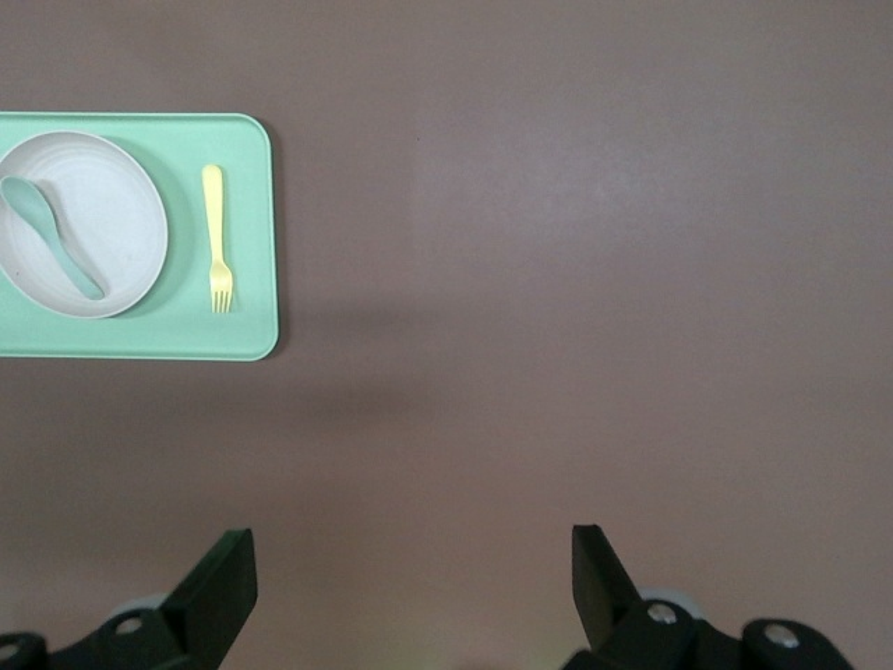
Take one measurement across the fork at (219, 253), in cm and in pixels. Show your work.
True size ≈ 15.9 cm
Opposite edges: (213, 164), (223, 312)
Apparent size = √((223 - 213)² + (312 - 164)²) = 148 px
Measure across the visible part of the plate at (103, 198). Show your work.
True size ≈ 19.6 cm
Opposite edges: (83, 133), (83, 317)
Apparent size = 317 - 133 = 184 px
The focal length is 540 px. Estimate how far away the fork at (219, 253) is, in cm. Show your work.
Distance from the camera = focal length · true size / apparent size = 540 · 15.9 / 148 = 58.0 cm
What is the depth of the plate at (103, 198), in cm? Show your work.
Distance from the camera = focal length · true size / apparent size = 540 · 19.6 / 184 = 57.5 cm
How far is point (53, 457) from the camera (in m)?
0.65
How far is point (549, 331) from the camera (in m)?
0.60
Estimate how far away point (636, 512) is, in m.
0.64
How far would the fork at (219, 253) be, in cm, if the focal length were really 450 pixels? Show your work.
Distance from the camera = focal length · true size / apparent size = 450 · 15.9 / 148 = 48.3 cm
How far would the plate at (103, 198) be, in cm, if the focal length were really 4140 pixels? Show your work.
Distance from the camera = focal length · true size / apparent size = 4140 · 19.6 / 184 = 441.0 cm
